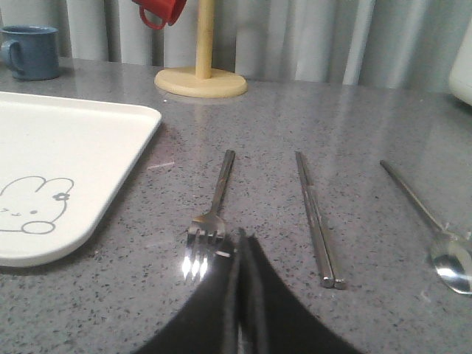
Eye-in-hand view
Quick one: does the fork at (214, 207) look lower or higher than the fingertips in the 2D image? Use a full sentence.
In the 2D image, the fork at (214, 207) appears higher than the fingertips.
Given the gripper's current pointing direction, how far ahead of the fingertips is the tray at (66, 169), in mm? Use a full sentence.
Measured along the approach axis, the fingertips are short of the tray at (66, 169) by 191 millimetres.
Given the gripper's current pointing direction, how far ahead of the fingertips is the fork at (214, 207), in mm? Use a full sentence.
Measured along the approach axis, the fingertips are short of the fork at (214, 207) by 150 millimetres.
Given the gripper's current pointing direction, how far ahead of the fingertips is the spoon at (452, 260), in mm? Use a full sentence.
Measured along the approach axis, the fingertips are short of the spoon at (452, 260) by 108 millimetres.
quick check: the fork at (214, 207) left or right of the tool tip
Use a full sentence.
With the gripper as reference, the fork at (214, 207) sits to the left.
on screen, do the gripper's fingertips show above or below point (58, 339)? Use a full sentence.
In the picture, the gripper's fingertips are above point (58, 339).
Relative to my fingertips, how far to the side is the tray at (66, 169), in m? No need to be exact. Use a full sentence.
The lateral move that lines the hand up with the tray at (66, 169) is 0.15 metres to the left.
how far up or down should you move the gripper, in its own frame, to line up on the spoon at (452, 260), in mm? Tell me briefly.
It's 71 millimetres down in the gripper's frame.
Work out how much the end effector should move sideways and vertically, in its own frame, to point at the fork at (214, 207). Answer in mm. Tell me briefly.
Shift 18 millimetres to the left and 54 millimetres down.
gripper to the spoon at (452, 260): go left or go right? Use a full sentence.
To reach the spoon at (452, 260), the hand has to go right.
